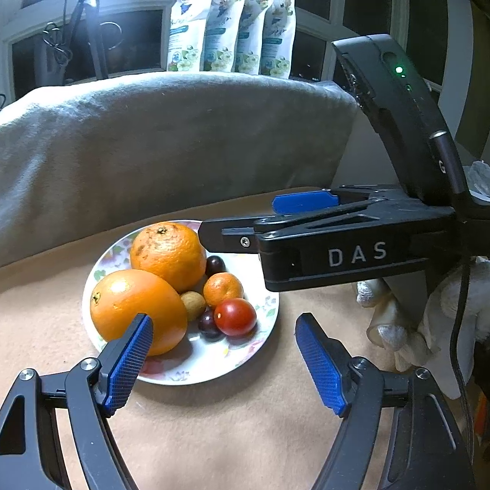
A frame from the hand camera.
Q: I want to know how far the tan cloth at pixel (253, 432) is from the dark grape at pixel (215, 264).
A: 157 millimeters
Q: I want to know how far the flowered plate at pixel (198, 360) is from the red tomato at pixel (234, 315).
A: 46 millimeters
Q: the red tomato, width
A: 32 millimeters
Q: Of the dark grape at pixel (215, 264) and the tan cloth, which sits deeper in the scene?
A: the dark grape
